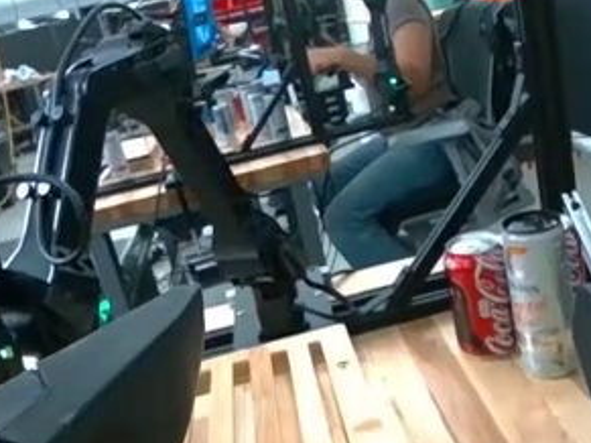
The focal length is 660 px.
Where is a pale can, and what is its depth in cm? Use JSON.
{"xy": [541, 289], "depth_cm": 61.8}
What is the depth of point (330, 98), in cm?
226.8
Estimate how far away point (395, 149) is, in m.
1.924
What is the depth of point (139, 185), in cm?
197.0
